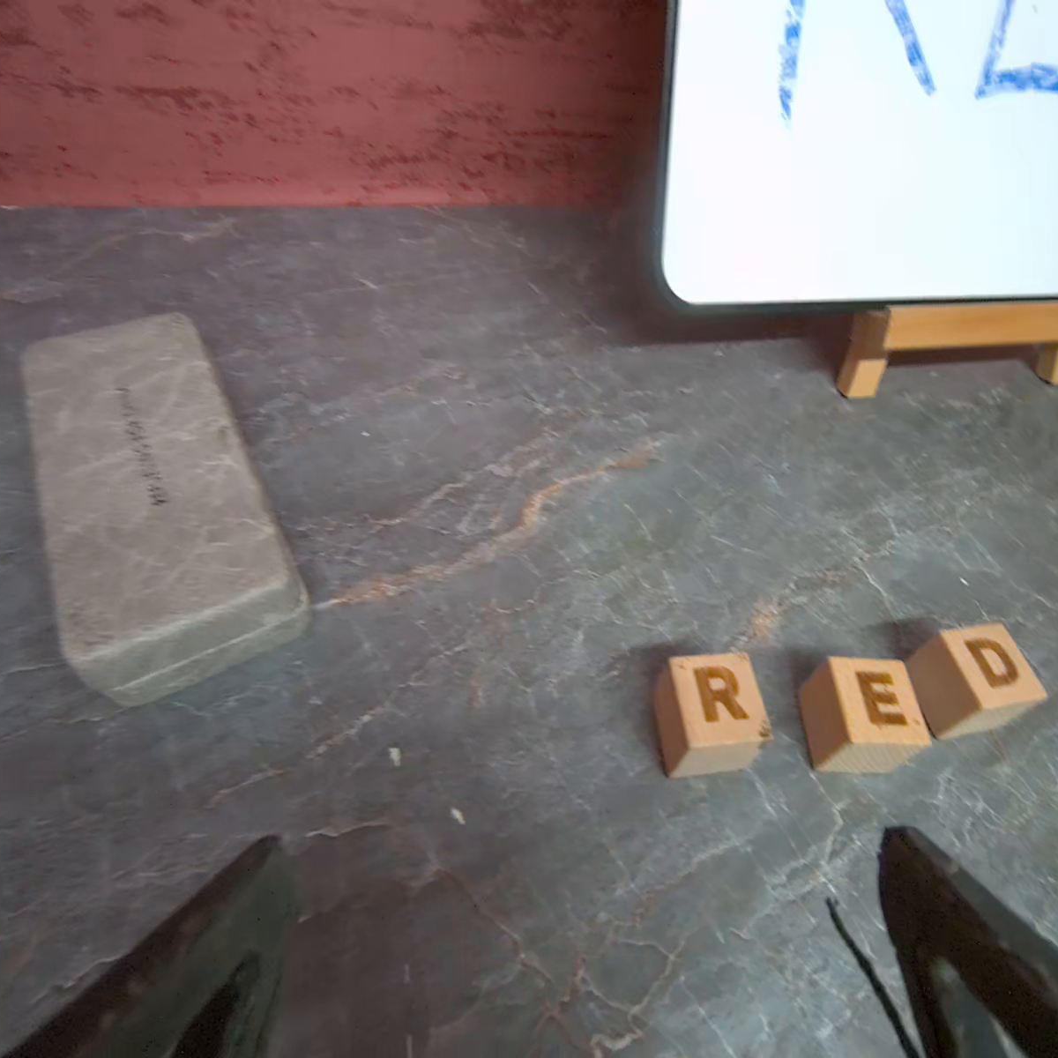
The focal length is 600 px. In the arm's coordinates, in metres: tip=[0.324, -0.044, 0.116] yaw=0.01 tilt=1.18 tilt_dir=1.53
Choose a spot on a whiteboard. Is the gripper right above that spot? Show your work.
Whiteboard: pixel (937, 202)
Where the gripper would land: (543, 957)
Offset right in the image: about 0.182 m
Offset up in the image: about 0.295 m
Image right, in the arm's axes = (cos(yaw), sin(yaw)) = (cos(0.01), sin(0.01)) = (1.000, 0.010)
Image up, in the arm's axes = (-sin(yaw), cos(yaw)) = (-0.010, 1.000)
Move = offset right * image right + offset up * image up = 0.182 * (1.000, 0.010) + 0.295 * (-0.010, 1.000) = (0.179, 0.297) m
Target = tip + move = (0.324, -0.044) + (0.179, 0.297) = (0.503, 0.253) m
Distance to move = sqrt(0.179^2 + 0.297^2) = 0.347 m
Lined up (within 0.02 m)? 0.347 >= 0.02, so no
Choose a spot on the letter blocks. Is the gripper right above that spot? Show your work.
Letter blocks: pixel (860, 743)
Where the gripper would land: (543, 957)
Offset right in the image: about 0.101 m
Offset up in the image: about 0.053 m
Image right, in the arm's axes = (cos(yaw), sin(yaw)) = (cos(0.01), sin(0.01)) = (1.000, 0.010)
Image up, in the arm's axes = (-sin(yaw), cos(yaw)) = (-0.010, 1.000)
Move = offset right * image right + offset up * image up = 0.101 * (1.000, 0.010) + 0.053 * (-0.010, 1.000) = (0.100, 0.054) m
Target = tip + move = (0.324, -0.044) + (0.100, 0.054) = (0.424, 0.010) m
Distance to move = sqrt(0.100^2 + 0.054^2) = 0.114 m
Lined up (within 0.02 m)? 0.114 >= 0.02, so no
